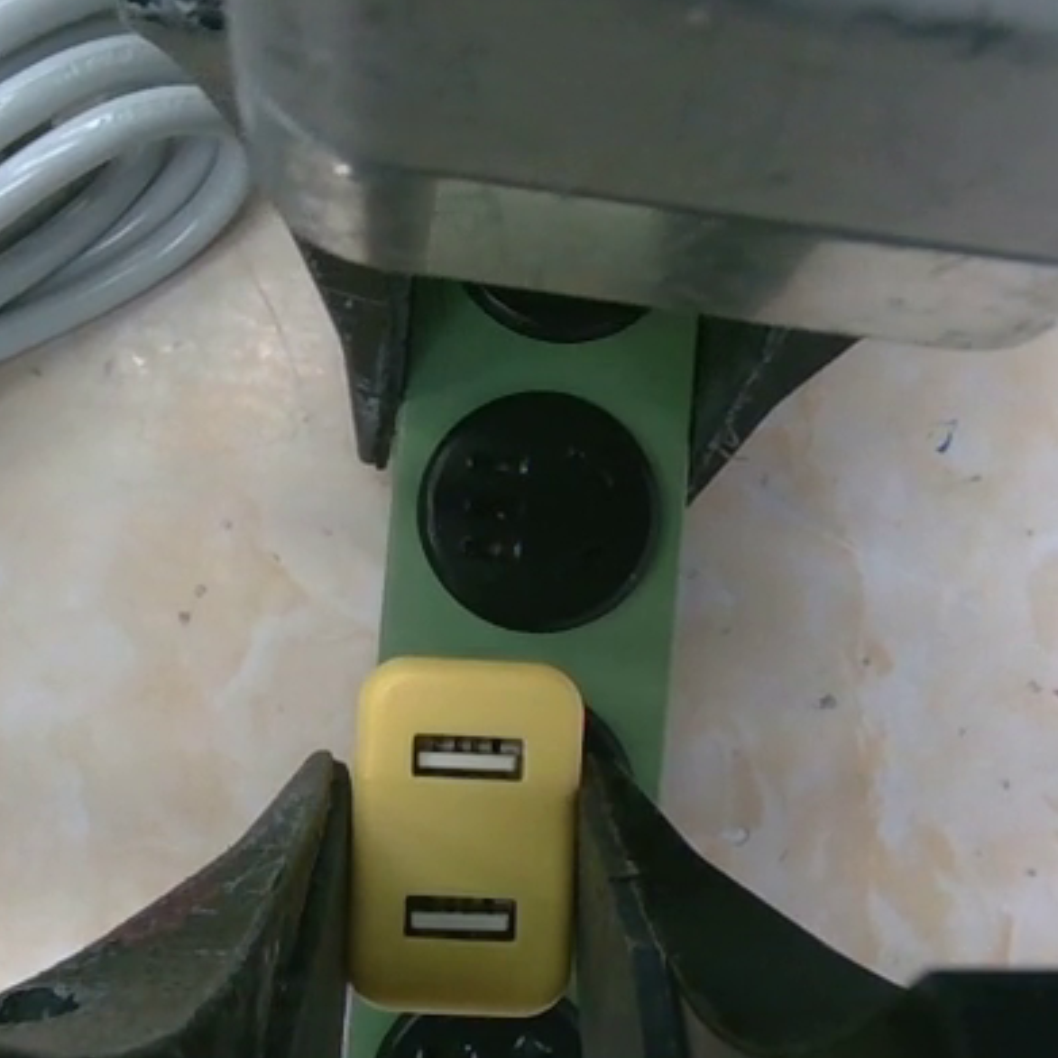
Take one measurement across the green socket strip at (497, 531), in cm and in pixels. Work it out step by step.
True span ≈ 4.4 cm
Opposite edges: (392, 522), (677, 548)
Span in the image = √((677 − 392)² + (548 − 522)²) = 286 px
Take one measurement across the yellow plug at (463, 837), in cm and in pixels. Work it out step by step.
True span ≈ 4.0 cm
Opposite edges: (454, 1014), (472, 662)
Span in the image = √((472 − 454)² + (1014 − 662)²) = 352 px
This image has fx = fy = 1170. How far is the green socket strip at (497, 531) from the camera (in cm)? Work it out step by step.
Distance from the camera = focal length × true span ÷ span in the image = 1170 × 4.4 ÷ 286 = 18.0 cm
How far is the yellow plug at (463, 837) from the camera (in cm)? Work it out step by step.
Distance from the camera = focal length × true span ÷ span in the image = 1170 × 4.0 ÷ 352 = 13.3 cm
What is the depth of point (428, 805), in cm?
13.1
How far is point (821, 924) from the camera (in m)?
0.221
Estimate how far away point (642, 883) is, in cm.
10.4
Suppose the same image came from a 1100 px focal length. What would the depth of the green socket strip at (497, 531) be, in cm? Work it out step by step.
Distance from the camera = focal length × true span ÷ span in the image = 1100 × 4.4 ÷ 286 = 16.9 cm
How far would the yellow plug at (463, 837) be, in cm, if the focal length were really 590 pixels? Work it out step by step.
Distance from the camera = focal length × true span ÷ span in the image = 590 × 4.0 ÷ 352 = 6.7 cm
